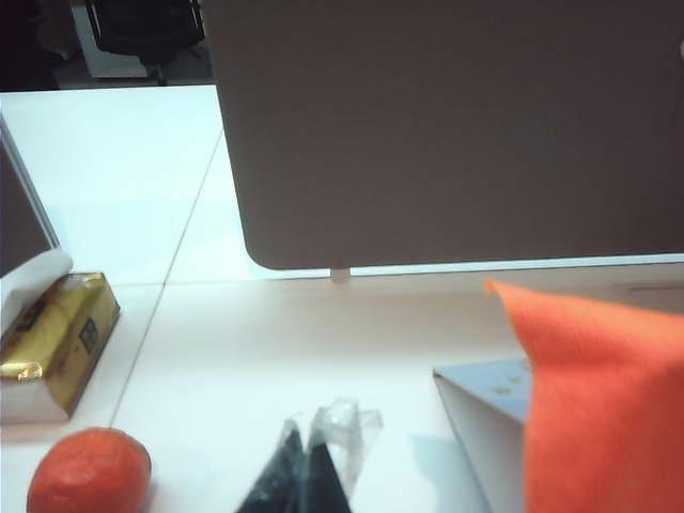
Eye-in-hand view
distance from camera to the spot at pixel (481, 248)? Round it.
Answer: Roughly 0.54 m.
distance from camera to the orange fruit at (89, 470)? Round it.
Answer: Roughly 0.30 m.
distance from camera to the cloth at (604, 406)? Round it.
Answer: Roughly 0.17 m.
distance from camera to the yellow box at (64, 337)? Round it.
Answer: Roughly 0.41 m.
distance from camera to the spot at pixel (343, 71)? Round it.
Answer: Roughly 0.41 m.
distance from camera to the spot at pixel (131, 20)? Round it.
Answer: Roughly 2.78 m.
